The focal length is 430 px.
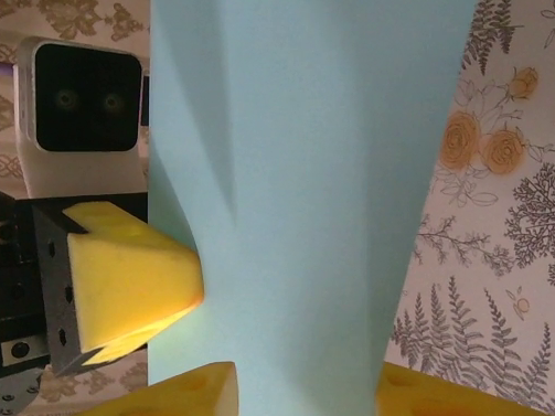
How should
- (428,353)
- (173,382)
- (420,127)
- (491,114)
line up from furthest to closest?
(428,353)
(491,114)
(173,382)
(420,127)

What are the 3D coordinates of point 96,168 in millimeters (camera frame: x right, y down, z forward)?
(-77, -17, 185)

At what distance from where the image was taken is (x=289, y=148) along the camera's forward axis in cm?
7.5

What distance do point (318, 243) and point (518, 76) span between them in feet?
0.770

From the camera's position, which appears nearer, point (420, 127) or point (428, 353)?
point (420, 127)

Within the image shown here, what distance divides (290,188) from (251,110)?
17 millimetres

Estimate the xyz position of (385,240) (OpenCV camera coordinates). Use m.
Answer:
(0.016, 0.005, 0.064)

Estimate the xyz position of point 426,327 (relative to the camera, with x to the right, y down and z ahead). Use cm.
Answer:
(10.8, 8.6, 30.6)

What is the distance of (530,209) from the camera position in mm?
233

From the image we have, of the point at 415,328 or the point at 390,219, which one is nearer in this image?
the point at 390,219

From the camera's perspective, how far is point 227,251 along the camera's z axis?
0.321ft

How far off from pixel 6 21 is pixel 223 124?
0.602 m

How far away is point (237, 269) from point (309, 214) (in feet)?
0.096

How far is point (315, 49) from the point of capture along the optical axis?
67 millimetres

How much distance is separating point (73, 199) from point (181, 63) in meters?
0.094

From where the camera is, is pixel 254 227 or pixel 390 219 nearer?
pixel 390 219

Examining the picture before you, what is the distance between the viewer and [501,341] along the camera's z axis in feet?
0.802

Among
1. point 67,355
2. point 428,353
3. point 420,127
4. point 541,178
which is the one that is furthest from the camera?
point 428,353

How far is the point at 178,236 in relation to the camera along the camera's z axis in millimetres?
123

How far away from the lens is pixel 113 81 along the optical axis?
0.596 feet

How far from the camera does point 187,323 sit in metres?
0.127

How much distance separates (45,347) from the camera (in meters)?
0.169

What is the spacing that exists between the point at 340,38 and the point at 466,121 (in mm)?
253
